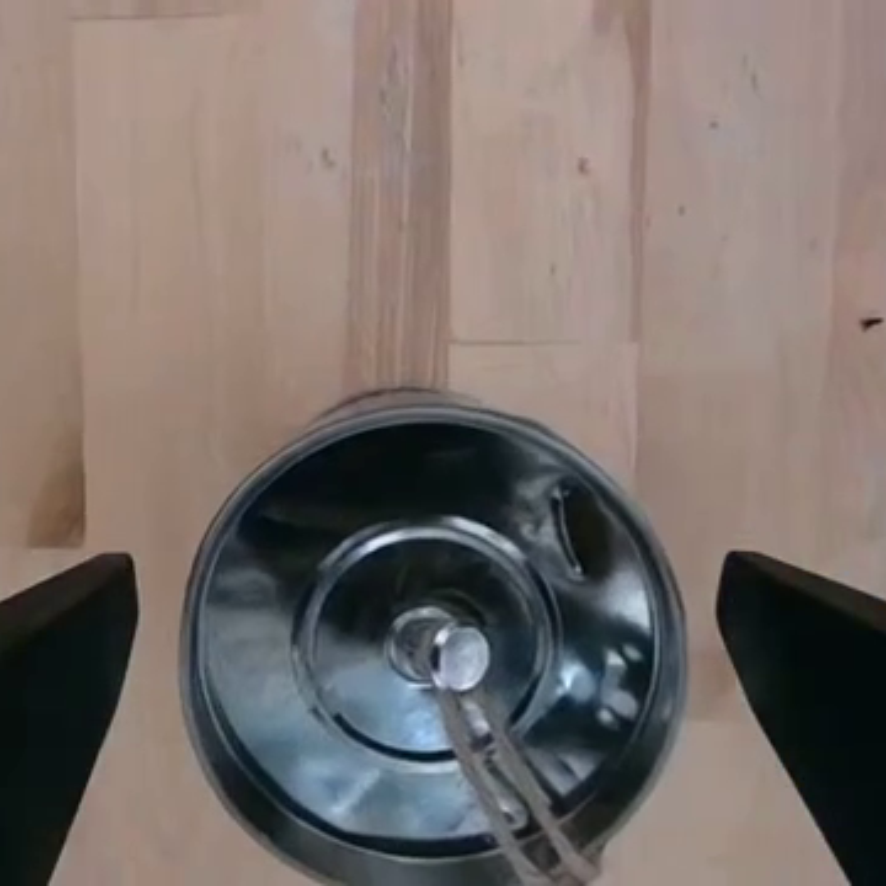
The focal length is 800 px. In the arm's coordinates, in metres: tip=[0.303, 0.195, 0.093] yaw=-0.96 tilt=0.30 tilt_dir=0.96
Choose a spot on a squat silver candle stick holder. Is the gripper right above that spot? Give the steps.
Squat silver candle stick holder: pixel (431, 646)
Going straight down, the gripper lands at: (423, 575)
Gap right in the picture ≈ 0.001 m
Gap up in the picture ≈ -0.009 m
Picture right, in the arm's axes = (cos(yaw), sin(yaw)) = (cos(-0.96), sin(-0.96)) = (0.574, -0.819)
Picture up, in the arm's axes = (-sin(yaw), cos(yaw)) = (0.819, 0.574)
Move = gap right × picture right + gap up × picture up = 0.001 × (0.574, -0.819) + (-0.009) × (0.819, 0.574) = (-0.007, -0.006) m
New position = tip + move = (0.303, 0.195) + (-0.007, -0.006) = (0.296, 0.189) m
Distance to move = √((-0.007)² + (-0.006)²) = 0.009 m
Lined up (within 0.02 m)? 0.009 < 0.02, so yes
